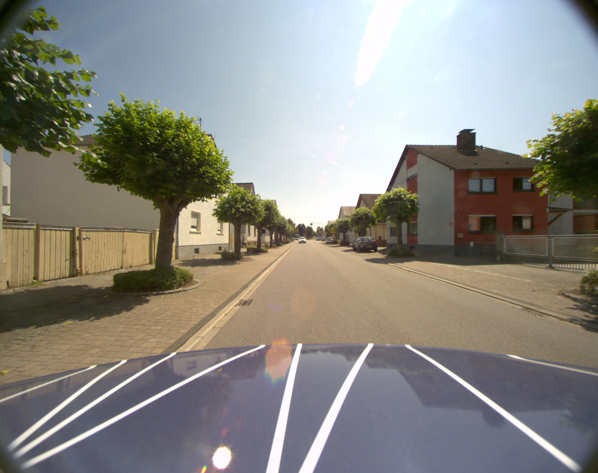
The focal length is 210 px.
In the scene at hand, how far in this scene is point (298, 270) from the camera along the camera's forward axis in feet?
35.7

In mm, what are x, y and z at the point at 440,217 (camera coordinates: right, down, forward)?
(10868, -1620, 16241)

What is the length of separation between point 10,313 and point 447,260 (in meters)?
17.8

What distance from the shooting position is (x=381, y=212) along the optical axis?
15542 mm

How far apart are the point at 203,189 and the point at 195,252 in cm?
1036

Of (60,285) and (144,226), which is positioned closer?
(60,285)

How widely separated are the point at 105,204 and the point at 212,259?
22.3 feet

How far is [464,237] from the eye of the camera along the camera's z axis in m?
14.6

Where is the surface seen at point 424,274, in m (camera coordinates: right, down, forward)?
(5.41, 1.53, 9.13)

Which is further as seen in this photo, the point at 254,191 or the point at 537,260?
the point at 254,191

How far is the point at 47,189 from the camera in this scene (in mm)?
12416

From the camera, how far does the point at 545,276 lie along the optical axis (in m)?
7.94

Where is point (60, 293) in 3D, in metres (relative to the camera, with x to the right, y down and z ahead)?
(-6.49, 1.47, 5.70)

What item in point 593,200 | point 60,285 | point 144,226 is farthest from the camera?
point 144,226

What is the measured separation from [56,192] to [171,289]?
13.4 meters

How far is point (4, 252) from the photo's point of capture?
5348 millimetres

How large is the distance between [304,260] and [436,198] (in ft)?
38.6

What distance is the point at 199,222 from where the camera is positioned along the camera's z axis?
1536cm

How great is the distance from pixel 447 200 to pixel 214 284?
16.6m

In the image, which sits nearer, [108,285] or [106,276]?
[108,285]

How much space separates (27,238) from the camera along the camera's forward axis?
5794mm

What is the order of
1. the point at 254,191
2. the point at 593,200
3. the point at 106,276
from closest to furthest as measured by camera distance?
the point at 593,200 → the point at 106,276 → the point at 254,191

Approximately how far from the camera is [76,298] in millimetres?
5341
